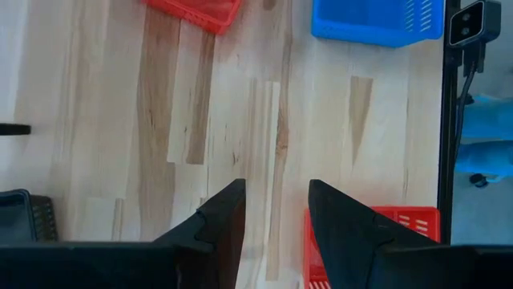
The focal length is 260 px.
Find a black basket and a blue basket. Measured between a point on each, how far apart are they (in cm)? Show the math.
Black basket: at (27, 216), depth ≈ 24.8 cm
Blue basket: at (378, 20), depth ≈ 35.7 cm
Difference across the image ≈ 45.8 cm
Depth difference = 35.7 - 24.8 = 10.9 cm
Total distance = sqrt(difference across the image^2 + depth difference^2) = sqrt(45.8^2 + 10.9^2) = 47.1 cm
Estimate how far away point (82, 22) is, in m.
0.315
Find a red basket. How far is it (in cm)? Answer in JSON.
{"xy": [211, 21], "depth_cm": 28.7}
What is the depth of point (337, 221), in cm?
7.9
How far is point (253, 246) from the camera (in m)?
0.327
